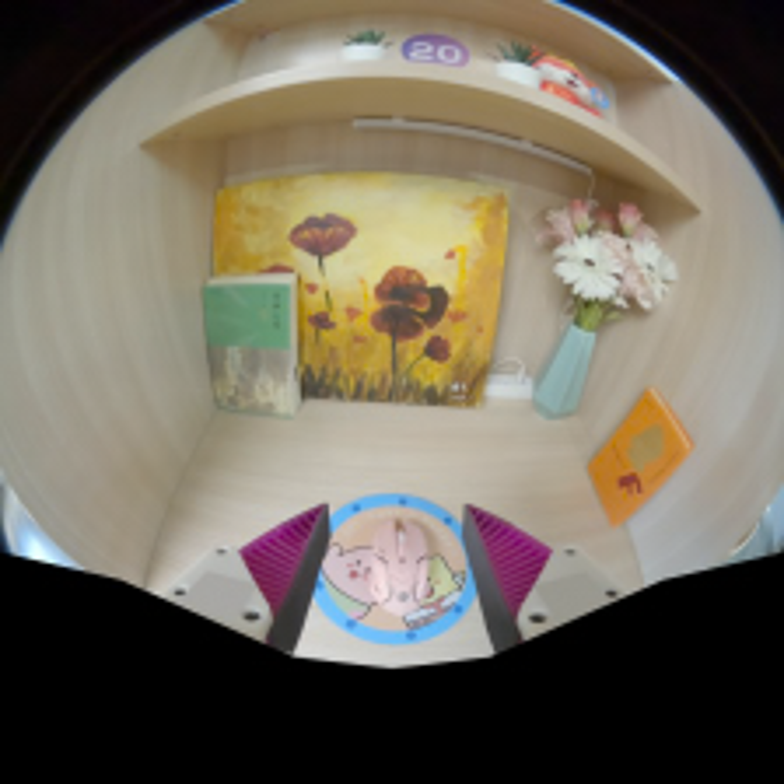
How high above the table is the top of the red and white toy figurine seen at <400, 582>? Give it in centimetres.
~4.3 cm
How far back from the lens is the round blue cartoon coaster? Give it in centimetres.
~30.3 cm
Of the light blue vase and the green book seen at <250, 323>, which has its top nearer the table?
the light blue vase
